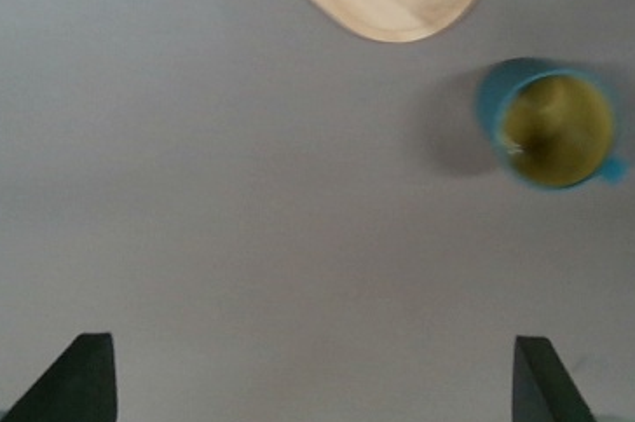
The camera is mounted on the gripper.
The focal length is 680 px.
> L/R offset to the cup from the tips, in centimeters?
Should be 16 centimetres right.
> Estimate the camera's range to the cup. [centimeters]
It's roughly 54 centimetres from the lens.
